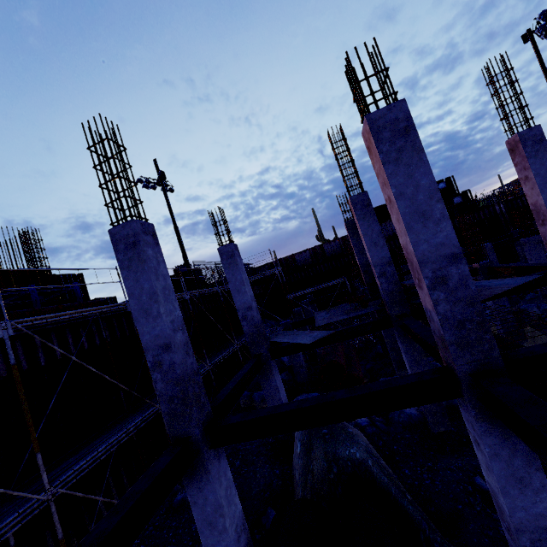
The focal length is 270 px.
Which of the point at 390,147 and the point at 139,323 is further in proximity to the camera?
the point at 139,323

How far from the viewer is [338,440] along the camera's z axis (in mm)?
6105

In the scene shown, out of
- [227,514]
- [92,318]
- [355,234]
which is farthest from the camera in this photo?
[355,234]

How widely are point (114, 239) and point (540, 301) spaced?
33691 mm

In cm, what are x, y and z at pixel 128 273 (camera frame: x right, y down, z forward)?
(-276, -1, 521)

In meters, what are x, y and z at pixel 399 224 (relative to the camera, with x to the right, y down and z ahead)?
(2.01, -0.78, 4.36)

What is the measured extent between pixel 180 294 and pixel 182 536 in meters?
9.39

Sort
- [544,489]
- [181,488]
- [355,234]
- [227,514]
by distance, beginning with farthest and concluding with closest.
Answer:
[355,234], [181,488], [227,514], [544,489]

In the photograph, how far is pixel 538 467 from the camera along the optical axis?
3.81 m

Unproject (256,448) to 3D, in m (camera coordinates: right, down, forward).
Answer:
(-0.63, 6.62, 10.36)

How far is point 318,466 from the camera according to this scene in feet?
19.4

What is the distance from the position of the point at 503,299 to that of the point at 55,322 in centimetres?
1799

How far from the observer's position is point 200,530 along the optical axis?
4980mm

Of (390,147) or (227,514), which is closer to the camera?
(390,147)

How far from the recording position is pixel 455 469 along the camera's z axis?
7660mm

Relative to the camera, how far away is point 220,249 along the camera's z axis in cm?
1014

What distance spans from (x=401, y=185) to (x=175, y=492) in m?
10.9

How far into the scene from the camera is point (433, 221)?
4035 millimetres

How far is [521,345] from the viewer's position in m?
9.81

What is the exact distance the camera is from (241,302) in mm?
10000

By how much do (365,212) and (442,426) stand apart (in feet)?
23.6

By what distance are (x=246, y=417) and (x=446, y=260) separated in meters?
4.24
